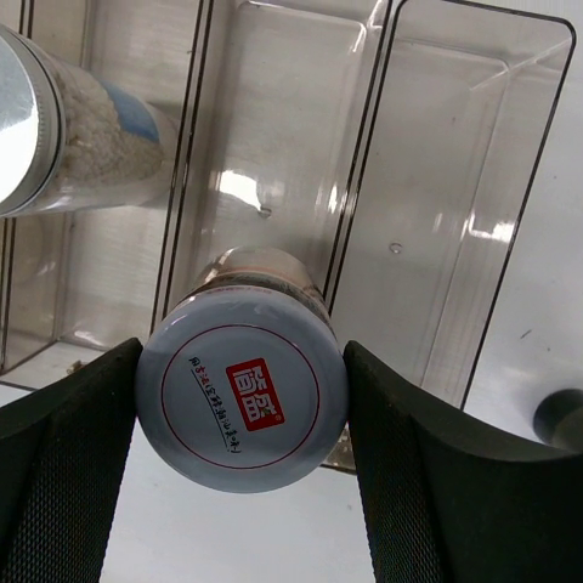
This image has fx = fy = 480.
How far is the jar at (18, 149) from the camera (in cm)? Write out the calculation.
True size ≈ 5.1 cm
Edges: (18, 35), (18, 214)
Size in the image = 214 - 35 = 179 px
Distance = focal length * true size / size in the image = 480 * 5.1 / 179 = 13.7 cm
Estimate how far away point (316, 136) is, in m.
0.271
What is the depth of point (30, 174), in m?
0.136
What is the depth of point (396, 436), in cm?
8.8
